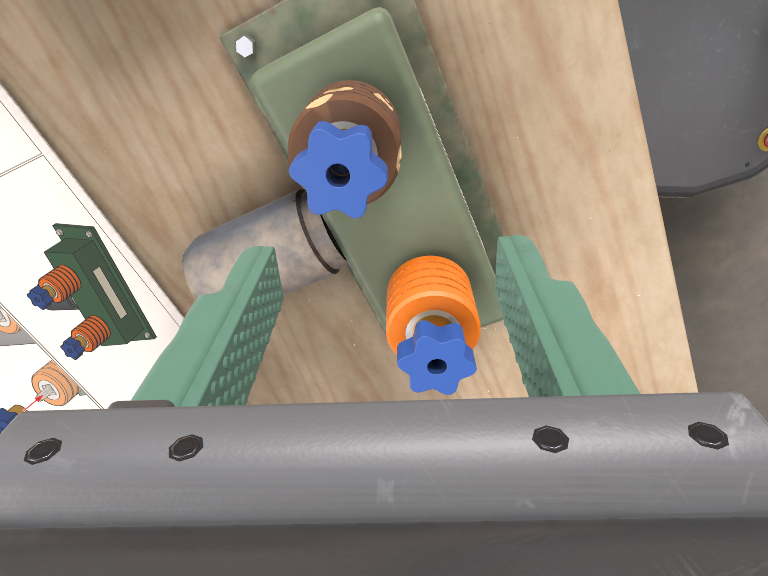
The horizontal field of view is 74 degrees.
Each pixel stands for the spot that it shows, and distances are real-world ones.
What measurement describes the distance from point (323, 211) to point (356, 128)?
0.040 meters

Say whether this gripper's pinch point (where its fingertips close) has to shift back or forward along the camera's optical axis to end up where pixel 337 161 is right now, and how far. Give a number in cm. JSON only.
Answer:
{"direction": "forward", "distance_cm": 6.4}

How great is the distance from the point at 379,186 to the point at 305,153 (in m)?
0.037

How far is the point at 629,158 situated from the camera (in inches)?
14.75

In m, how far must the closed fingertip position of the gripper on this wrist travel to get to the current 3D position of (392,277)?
0.181

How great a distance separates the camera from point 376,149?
0.257 meters

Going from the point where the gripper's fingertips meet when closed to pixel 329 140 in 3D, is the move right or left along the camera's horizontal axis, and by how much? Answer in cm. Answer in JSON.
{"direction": "left", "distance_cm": 2.5}

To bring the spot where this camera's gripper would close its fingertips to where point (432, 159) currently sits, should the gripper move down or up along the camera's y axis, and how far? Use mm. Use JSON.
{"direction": "up", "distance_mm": 73}

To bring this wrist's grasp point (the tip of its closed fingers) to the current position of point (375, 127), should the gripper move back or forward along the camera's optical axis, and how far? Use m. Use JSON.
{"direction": "forward", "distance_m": 0.088}

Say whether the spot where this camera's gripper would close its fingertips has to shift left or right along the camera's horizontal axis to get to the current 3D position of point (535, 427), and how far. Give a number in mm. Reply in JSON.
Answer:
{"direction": "right", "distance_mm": 20}

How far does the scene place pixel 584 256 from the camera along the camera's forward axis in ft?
1.363

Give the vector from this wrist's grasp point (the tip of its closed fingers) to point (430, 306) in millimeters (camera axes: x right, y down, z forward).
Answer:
(27, 17, 139)

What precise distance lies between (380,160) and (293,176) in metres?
0.041

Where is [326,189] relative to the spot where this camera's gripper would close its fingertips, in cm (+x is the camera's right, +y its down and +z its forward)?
(-2.7, -3.9, 7.0)

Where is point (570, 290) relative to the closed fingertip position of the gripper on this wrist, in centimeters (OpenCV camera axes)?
(4.5, 0.7, -3.8)

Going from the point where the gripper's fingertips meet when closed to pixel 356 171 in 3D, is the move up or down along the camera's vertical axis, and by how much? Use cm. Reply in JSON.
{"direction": "up", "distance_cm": 4.6}

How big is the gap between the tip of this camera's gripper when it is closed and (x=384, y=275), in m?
0.193

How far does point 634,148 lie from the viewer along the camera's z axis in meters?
0.371

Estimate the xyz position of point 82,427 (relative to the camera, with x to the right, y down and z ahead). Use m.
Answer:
(-0.045, 0.021, 0.076)

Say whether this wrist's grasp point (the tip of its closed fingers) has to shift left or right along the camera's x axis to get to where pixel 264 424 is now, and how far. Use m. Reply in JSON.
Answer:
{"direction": "left", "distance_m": 0.018}
